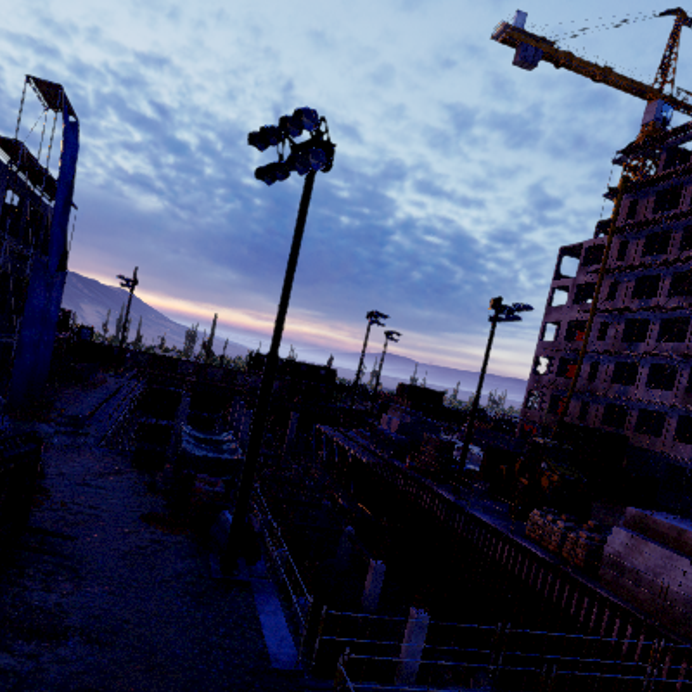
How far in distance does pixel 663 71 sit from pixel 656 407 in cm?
5017

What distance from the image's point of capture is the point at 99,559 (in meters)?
13.0

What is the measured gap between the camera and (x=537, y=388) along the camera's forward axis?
6388 centimetres

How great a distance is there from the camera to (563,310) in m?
63.0

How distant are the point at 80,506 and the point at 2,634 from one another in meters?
7.66

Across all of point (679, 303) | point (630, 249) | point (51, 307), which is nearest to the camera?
point (51, 307)

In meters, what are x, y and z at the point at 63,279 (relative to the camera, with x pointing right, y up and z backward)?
(-17.24, 3.91, -33.01)

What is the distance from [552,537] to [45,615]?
19.9m

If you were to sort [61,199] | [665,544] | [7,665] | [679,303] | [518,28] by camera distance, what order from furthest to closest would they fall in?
[518,28]
[679,303]
[61,199]
[665,544]
[7,665]

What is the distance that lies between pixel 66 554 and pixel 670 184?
189 ft

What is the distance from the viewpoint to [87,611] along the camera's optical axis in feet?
34.1

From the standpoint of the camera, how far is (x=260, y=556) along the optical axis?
49.5 ft

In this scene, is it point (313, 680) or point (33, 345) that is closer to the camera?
point (313, 680)

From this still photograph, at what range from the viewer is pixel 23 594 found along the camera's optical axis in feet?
34.5

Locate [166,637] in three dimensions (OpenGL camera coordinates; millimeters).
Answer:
(-3514, -5717, -10170)

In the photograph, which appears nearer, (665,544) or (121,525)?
(121,525)

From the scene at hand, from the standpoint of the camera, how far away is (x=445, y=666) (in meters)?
23.2

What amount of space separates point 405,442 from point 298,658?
30.4 metres

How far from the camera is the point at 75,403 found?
34.1 m

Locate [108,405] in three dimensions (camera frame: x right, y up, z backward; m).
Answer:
(-16.14, -4.14, -36.22)

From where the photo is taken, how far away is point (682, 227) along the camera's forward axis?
50.7 metres

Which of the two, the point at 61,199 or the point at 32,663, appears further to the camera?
the point at 61,199

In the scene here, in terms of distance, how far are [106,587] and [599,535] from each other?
20.2 meters
